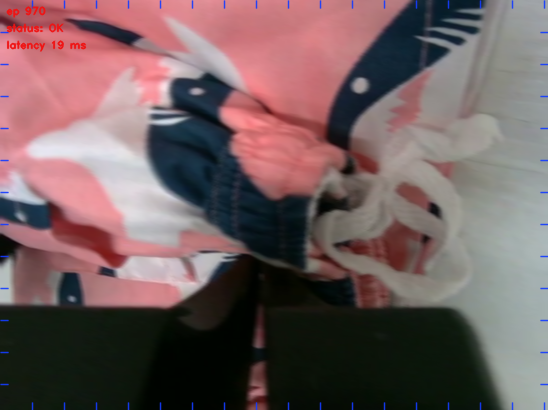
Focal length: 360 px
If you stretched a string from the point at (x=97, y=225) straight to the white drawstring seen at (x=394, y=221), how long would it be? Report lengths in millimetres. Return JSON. {"result_mm": 95}
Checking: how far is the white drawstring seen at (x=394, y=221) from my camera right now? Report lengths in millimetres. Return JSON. {"result_mm": 110}
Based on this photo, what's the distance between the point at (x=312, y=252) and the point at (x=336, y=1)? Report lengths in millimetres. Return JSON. {"result_mm": 67}
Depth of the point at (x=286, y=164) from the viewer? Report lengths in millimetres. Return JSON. {"result_mm": 94}
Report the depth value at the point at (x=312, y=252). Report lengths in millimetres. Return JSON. {"result_mm": 101}
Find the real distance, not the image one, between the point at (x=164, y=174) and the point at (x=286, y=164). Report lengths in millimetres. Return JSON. {"result_mm": 35}
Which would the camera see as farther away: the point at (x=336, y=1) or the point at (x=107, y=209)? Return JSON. {"result": "point at (x=107, y=209)"}
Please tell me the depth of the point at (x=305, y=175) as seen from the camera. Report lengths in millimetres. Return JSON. {"result_mm": 91}
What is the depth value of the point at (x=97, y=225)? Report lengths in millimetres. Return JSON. {"result_mm": 115}
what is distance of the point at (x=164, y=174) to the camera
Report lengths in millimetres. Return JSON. {"result_mm": 100}
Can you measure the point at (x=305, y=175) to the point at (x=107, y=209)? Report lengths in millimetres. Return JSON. {"result_mm": 64}
